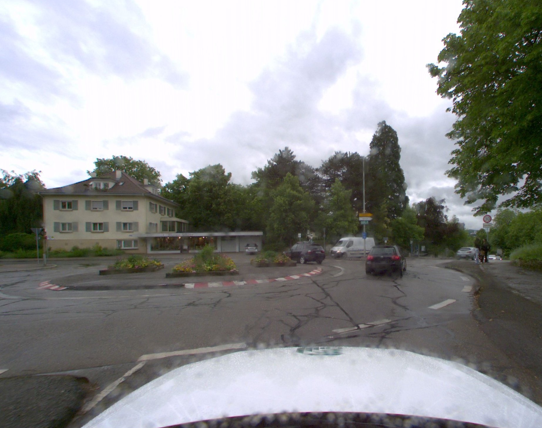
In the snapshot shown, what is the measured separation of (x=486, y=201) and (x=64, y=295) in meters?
17.0

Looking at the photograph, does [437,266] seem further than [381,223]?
No

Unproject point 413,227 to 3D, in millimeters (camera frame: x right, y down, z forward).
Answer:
(24812, 2136, 46079)

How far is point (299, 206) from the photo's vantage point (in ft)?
119

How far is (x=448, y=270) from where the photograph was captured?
13941 millimetres

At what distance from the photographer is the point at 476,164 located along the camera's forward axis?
10.9 m

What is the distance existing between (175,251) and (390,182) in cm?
4196

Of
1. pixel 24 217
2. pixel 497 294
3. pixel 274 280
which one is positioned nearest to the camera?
pixel 497 294

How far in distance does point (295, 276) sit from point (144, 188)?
4569 cm

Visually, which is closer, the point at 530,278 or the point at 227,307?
the point at 227,307

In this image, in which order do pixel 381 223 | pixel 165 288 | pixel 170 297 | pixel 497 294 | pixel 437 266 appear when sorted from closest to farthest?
pixel 497 294 < pixel 170 297 < pixel 165 288 < pixel 437 266 < pixel 381 223

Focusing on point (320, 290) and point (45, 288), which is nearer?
point (320, 290)

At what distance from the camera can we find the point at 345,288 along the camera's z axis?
30.0 feet

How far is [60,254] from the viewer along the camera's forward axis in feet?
143

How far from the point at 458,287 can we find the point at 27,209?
56920 mm

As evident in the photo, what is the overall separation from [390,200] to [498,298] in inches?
2082

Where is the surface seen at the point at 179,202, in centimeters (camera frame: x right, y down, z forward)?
(-1857, -206, 6451)

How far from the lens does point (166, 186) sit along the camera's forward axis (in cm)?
6573

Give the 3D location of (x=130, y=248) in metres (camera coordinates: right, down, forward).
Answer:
(-20.43, 5.34, 46.38)

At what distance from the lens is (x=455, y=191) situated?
14256mm

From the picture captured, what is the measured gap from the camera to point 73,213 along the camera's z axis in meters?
46.8

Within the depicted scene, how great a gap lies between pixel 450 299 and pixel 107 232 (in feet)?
160

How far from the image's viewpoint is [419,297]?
23.7 ft
